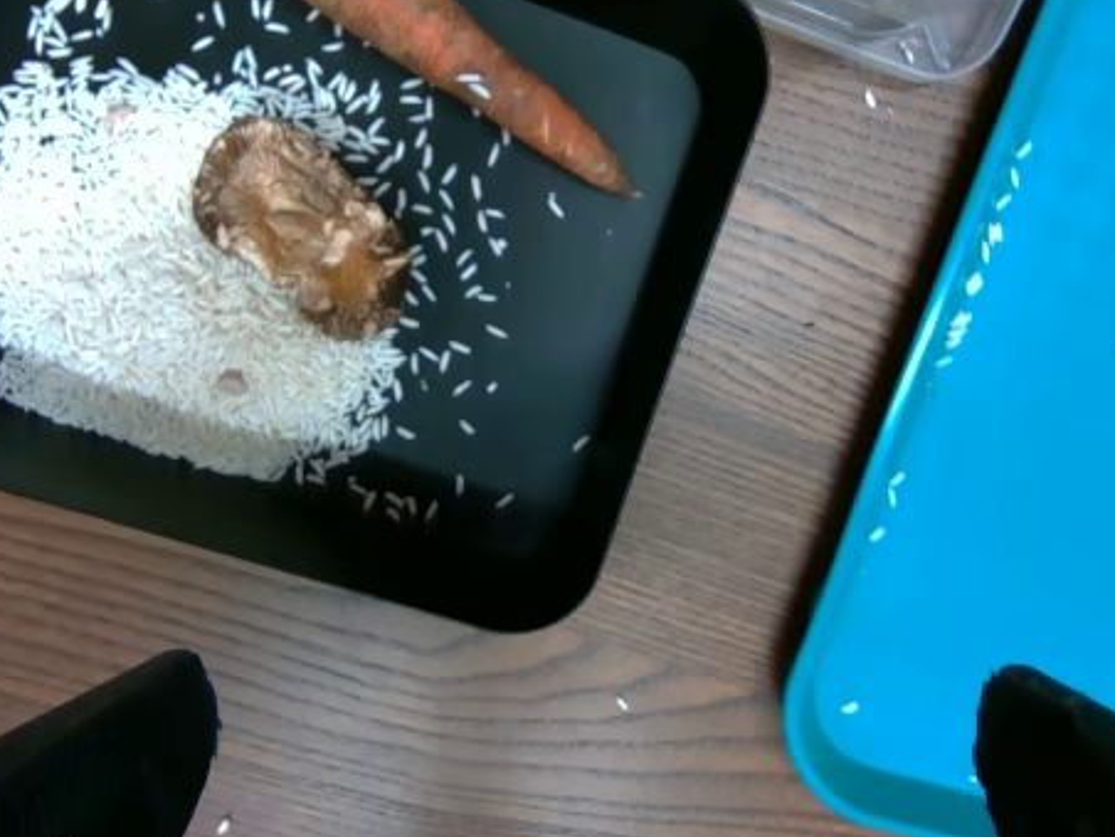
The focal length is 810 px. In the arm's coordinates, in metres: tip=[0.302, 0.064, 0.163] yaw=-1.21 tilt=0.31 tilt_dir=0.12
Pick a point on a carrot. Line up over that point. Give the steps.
Carrot: pixel (390, 3)
Spot straight below the gripper: (556, 437)
Offset right in the image ≈ -0.046 m
Offset up in the image ≈ 0.123 m
Image right, in the arm's axes = (cos(yaw), sin(yaw)) = (cos(-1.21), sin(-1.21)) = (0.353, -0.936)
Image up, in the arm's axes = (-sin(yaw), cos(yaw)) = (0.936, 0.353)
Move = offset right × image right + offset up × image up = -0.046 × (0.353, -0.936) + 0.123 × (0.936, 0.353) = (0.099, 0.086) m
Target = tip + move = (0.302, 0.064) + (0.099, 0.086) = (0.401, 0.150) m
Distance to move = √(0.099² + 0.086²) = 0.131 m
Lined up before moving (within 0.02 m)? 0.131 ≥ 0.02, so no
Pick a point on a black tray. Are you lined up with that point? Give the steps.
Black tray: pixel (637, 35)
Spot straight below the gripper: (556, 437)
Offset right in the image ≈ 0.023 m
Offset up in the image ≈ 0.123 m
Image right, in the arm's axes = (cos(yaw), sin(yaw)) = (cos(-1.21), sin(-1.21)) = (0.353, -0.936)
Image up, in the arm's axes = (-sin(yaw), cos(yaw)) = (0.936, 0.353)
Move = offset right × image right + offset up × image up = 0.023 × (0.353, -0.936) + 0.123 × (0.936, 0.353) = (0.123, 0.022) m
Target = tip + move = (0.302, 0.064) + (0.123, 0.022) = (0.425, 0.086) m
Distance to move = √(0.123² + 0.022²) = 0.125 m
Lined up (within 0.02 m)? 0.125 ≥ 0.02, so no
